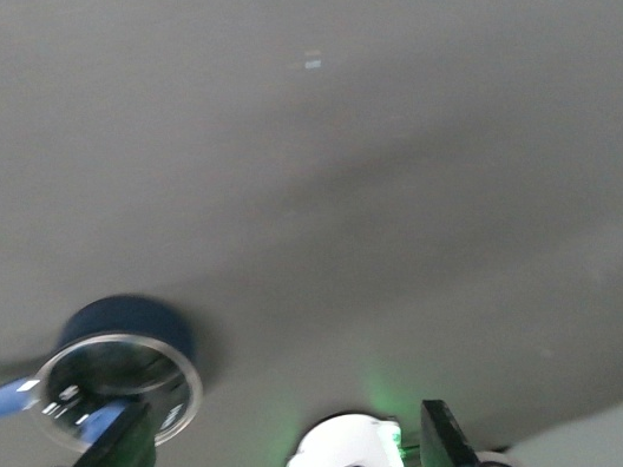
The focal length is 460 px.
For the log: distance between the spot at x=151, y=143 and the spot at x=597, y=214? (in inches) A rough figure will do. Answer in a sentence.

Measured point to point, the spot at x=151, y=143 and the spot at x=597, y=214 are 23 in apart.

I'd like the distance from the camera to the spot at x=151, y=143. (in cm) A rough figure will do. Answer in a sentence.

The spot at x=151, y=143 sits 48 cm from the camera.

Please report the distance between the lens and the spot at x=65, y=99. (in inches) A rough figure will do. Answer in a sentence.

The z-distance from the camera to the spot at x=65, y=99 is 17 in.

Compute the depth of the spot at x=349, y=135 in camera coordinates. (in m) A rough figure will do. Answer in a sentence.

The spot at x=349, y=135 is at a depth of 0.51 m.

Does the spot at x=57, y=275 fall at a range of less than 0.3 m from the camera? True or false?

false

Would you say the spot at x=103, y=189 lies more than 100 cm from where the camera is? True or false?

false

